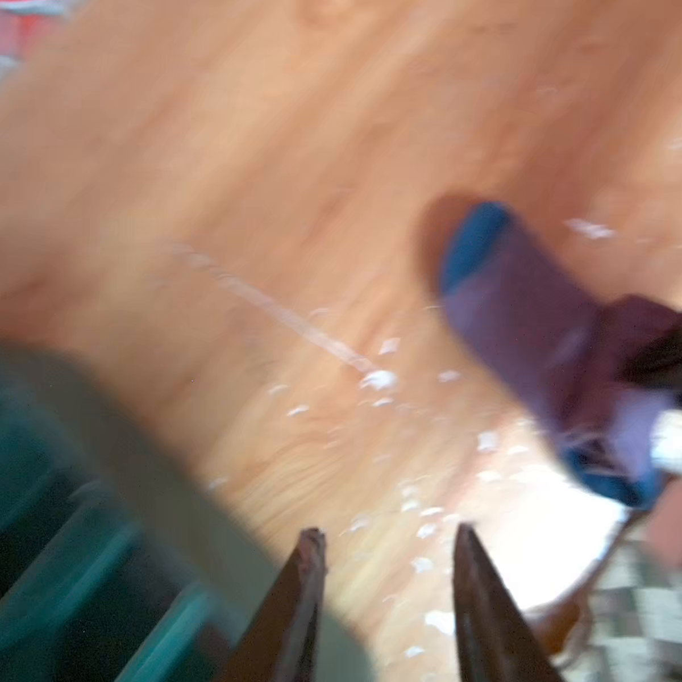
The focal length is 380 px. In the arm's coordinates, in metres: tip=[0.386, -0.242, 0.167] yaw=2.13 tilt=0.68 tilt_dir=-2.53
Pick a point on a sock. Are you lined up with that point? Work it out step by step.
Sock: pixel (552, 342)
Spot straight below the gripper: (387, 468)
Error right in the image ≈ 0.108 m
Error up in the image ≈ 0.072 m
Image right, in the arm's axes = (cos(yaw), sin(yaw)) = (cos(2.13), sin(2.13)) = (-0.531, 0.848)
Image up, in the arm's axes = (-sin(yaw), cos(yaw)) = (-0.848, -0.531)
Move = error right × image right + error up × image up = 0.108 × (-0.531, 0.848) + 0.072 × (-0.848, -0.531) = (-0.118, 0.053) m
Goal = tip + move = (0.386, -0.242) + (-0.118, 0.053) = (0.268, -0.189) m
Length of the move = √((-0.118)² + 0.053²) = 0.129 m
Lined up (within 0.02 m)? 0.129 ≥ 0.02, so no
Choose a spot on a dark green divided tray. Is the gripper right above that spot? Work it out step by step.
Dark green divided tray: pixel (37, 569)
Spot straight below the gripper: (387, 468)
Error right in the image ≈ -0.167 m
Error up in the image ≈ -0.036 m
Image right, in the arm's axes = (cos(yaw), sin(yaw)) = (cos(2.13), sin(2.13)) = (-0.531, 0.848)
Image up, in the arm's axes = (-sin(yaw), cos(yaw)) = (-0.848, -0.531)
Move = error right × image right + error up × image up = -0.167 × (-0.531, 0.848) + (-0.036) × (-0.848, -0.531) = (0.119, -0.122) m
Goal = tip + move = (0.386, -0.242) + (0.119, -0.122) = (0.505, -0.364) m
Length of the move = √(0.119² + (-0.122)²) = 0.170 m
Lined up (within 0.02 m)? 0.170 ≥ 0.02, so no
